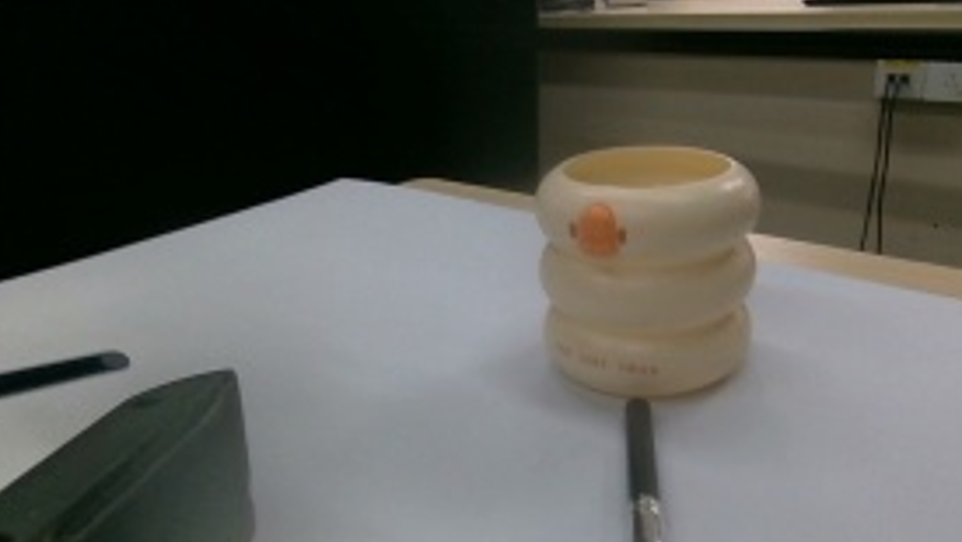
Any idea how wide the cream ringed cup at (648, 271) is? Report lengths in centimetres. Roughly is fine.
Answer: It measures about 10 cm.
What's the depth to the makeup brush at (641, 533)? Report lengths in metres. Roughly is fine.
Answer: Somewhere near 0.26 m.
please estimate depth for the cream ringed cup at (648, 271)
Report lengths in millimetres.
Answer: Its depth is about 324 mm.
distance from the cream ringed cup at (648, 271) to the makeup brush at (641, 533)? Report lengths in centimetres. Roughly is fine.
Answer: Around 12 cm.
